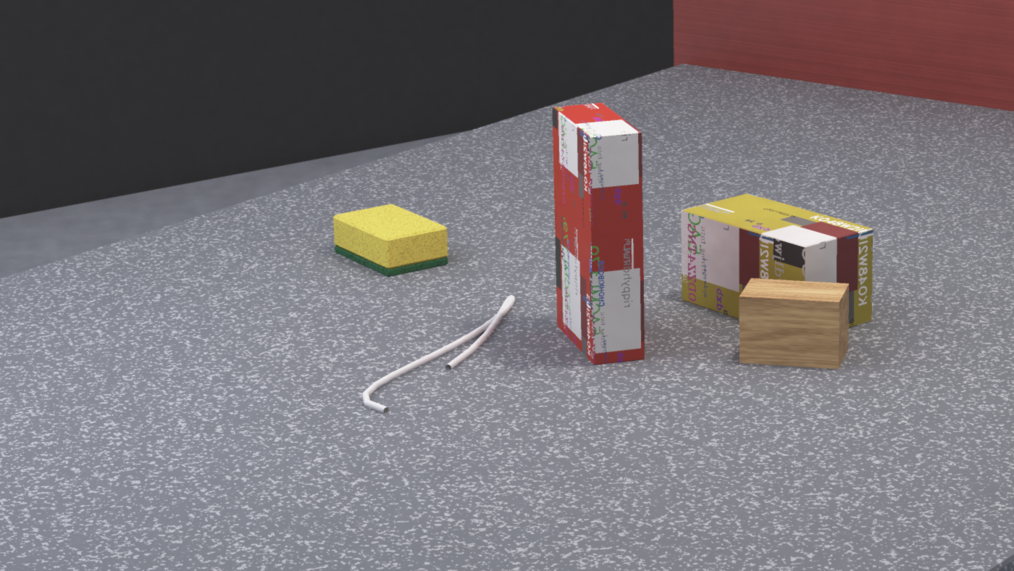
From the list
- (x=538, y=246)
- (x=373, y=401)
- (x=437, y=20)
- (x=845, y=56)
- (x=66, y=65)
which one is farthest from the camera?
(x=437, y=20)

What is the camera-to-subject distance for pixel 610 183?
6.197 feet

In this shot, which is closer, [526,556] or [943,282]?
[526,556]

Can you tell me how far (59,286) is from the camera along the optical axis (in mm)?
2148

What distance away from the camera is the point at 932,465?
1.72 metres

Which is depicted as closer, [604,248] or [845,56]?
[604,248]

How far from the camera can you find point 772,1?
9.091 ft

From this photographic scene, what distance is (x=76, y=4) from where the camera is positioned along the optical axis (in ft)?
17.25

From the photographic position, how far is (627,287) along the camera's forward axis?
1.92 metres

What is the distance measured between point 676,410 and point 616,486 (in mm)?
146

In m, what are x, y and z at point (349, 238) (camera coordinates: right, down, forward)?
(-0.129, -0.038, 2.190)

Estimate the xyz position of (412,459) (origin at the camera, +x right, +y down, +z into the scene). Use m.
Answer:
(-0.062, 0.114, 1.756)

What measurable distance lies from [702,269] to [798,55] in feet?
2.55

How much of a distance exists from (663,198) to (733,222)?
13.61 inches

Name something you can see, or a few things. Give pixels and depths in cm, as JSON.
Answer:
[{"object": "box", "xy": [771, 252], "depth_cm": 197.3}]

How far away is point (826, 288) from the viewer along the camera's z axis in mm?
1919

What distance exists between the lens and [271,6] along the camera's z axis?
5.51 meters

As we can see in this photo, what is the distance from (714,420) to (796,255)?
195 mm
